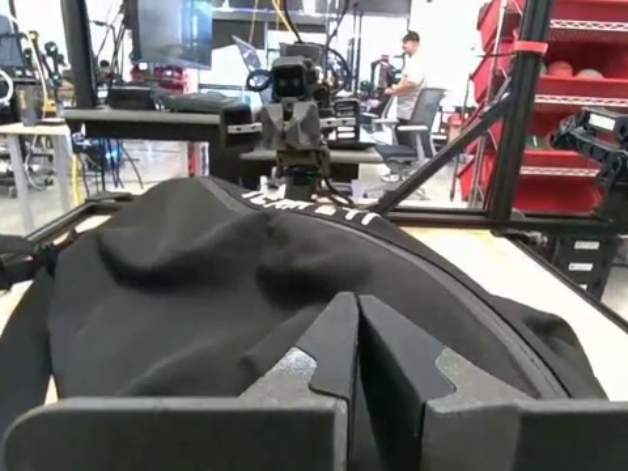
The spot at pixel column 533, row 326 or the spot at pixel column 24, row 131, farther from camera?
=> The spot at pixel column 24, row 131.
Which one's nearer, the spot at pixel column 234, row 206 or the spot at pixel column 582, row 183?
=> The spot at pixel column 234, row 206.
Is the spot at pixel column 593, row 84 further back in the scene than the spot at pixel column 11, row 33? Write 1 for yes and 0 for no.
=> 0
